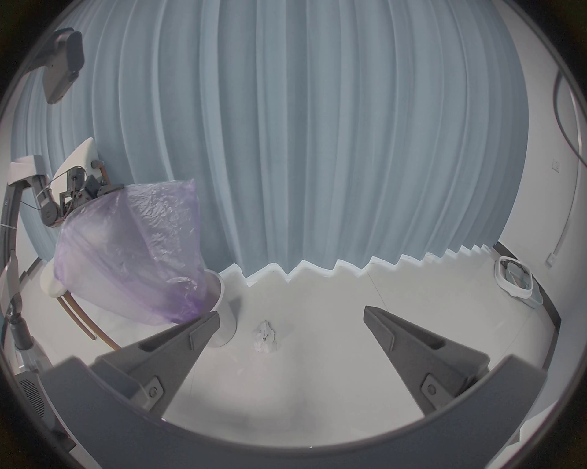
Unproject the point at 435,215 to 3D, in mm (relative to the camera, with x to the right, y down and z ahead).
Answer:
(712, -101, 613)

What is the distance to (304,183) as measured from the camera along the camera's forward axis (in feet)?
1.921

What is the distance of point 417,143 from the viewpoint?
1.496 ft

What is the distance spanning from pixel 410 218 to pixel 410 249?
21.5 cm

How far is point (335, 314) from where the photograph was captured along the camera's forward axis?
0.605m

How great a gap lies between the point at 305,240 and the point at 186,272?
1.724 feet

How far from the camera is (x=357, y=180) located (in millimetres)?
550

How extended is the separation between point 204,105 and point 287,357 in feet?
3.059

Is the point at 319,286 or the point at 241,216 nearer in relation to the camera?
the point at 241,216

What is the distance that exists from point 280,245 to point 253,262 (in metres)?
0.162

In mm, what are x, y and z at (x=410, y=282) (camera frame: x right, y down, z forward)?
(624, 248, 689)

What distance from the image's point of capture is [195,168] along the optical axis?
50.9cm

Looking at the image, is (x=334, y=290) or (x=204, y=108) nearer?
(x=204, y=108)

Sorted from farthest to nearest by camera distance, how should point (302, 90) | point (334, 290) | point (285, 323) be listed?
1. point (334, 290)
2. point (285, 323)
3. point (302, 90)

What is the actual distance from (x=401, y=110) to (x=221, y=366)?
1109 mm

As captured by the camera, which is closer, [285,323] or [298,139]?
[298,139]

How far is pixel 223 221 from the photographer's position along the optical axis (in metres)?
0.674

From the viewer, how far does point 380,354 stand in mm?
439

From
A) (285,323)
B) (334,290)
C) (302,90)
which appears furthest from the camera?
(334,290)

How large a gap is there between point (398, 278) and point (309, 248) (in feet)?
1.674

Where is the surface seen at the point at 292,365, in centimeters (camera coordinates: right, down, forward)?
(0.0, 44.6, 44.4)

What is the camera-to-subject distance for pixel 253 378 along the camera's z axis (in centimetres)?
40.2

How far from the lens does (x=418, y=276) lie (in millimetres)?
715
